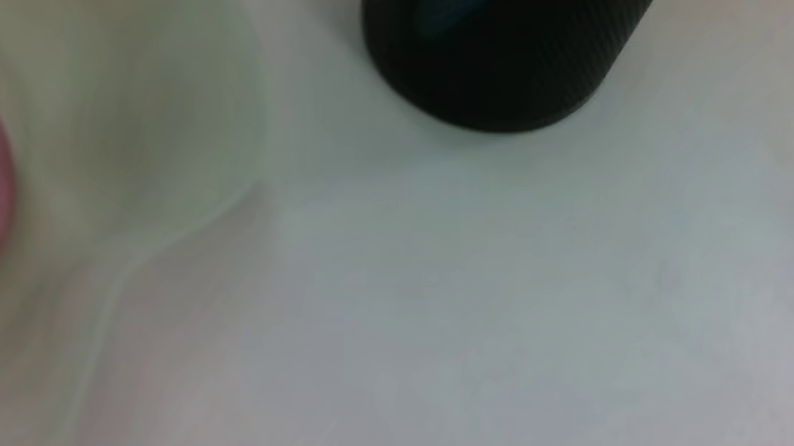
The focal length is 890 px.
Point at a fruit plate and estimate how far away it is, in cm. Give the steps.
Location: (172, 94)
Edges: (12, 153), (262, 153)
Apparent size = 262 - 12 = 250 px
Actual size ~ 6.5 cm
Depth = focal length * actual size / apparent size = 890 * 6.5 / 250 = 23.1 cm
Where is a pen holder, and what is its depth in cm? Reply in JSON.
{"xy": [512, 8], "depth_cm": 22.5}
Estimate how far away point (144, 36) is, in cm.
25.9
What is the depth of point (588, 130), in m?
0.27
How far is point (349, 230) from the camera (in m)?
0.25
